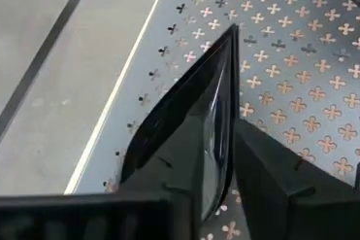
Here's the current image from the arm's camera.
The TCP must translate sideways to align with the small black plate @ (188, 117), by 1 cm left.
